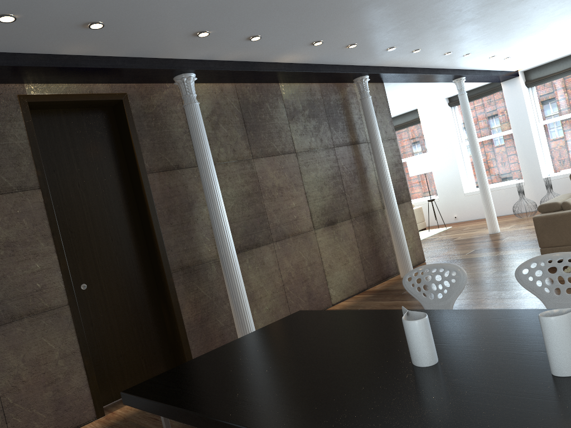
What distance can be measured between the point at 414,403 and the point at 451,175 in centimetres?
1120

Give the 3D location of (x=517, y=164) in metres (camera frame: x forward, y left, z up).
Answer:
(11.14, -5.22, 1.12)

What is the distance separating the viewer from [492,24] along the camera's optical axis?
20.5 ft

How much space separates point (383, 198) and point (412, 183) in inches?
254

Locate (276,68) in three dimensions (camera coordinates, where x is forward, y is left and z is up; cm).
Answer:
(562, 10, 166)

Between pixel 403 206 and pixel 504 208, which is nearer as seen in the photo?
pixel 403 206

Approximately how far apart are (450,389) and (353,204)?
17.8ft

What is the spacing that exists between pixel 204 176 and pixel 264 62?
1.54 meters

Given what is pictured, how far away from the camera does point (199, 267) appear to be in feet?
16.6

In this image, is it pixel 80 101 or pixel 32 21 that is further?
pixel 80 101

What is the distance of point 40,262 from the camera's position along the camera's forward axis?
406 centimetres

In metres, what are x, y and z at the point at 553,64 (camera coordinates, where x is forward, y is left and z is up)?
(10.21, -5.54, 3.08)

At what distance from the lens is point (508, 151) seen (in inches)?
442

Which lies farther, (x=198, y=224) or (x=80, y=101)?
(x=198, y=224)

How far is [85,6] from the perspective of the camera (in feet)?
10.9

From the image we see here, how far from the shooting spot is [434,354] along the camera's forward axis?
1.72 meters

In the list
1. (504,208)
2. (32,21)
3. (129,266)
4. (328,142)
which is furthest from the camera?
(504,208)

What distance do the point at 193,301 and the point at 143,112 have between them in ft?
6.40

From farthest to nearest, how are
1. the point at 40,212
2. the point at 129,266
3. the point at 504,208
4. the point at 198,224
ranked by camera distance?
the point at 504,208 > the point at 198,224 > the point at 129,266 > the point at 40,212

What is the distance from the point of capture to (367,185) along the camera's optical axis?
23.3 ft

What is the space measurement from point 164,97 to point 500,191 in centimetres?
867

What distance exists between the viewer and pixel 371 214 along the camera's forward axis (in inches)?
279

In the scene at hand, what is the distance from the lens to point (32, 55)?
3.84 meters
